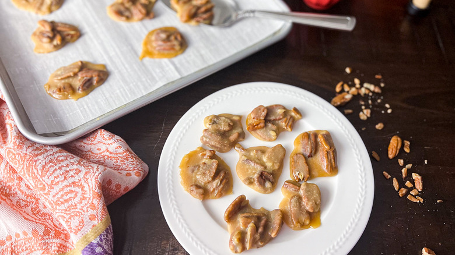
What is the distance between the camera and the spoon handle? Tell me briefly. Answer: Estimated at 54.3 cm.
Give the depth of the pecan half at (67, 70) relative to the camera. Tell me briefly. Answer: Somewhere near 50.9 cm.
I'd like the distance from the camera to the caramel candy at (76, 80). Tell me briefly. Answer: 50.5 cm.
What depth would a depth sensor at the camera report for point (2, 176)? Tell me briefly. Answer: Close to 46.8 cm.
